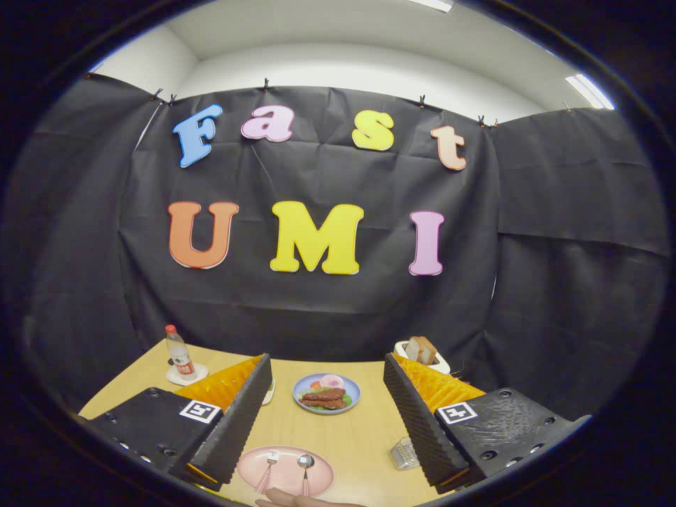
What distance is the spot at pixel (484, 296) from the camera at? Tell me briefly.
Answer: The spot at pixel (484, 296) sits 0.93 m from the camera.
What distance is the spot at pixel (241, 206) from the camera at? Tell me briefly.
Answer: The spot at pixel (241, 206) sits 0.82 m from the camera.
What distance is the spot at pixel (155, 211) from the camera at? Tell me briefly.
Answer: The spot at pixel (155, 211) sits 0.73 m from the camera.
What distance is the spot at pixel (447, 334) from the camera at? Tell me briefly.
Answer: The spot at pixel (447, 334) sits 0.95 m from the camera.
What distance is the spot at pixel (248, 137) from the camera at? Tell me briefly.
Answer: The spot at pixel (248, 137) sits 0.79 m from the camera.
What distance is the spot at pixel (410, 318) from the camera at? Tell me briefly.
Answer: The spot at pixel (410, 318) sits 0.93 m from the camera.
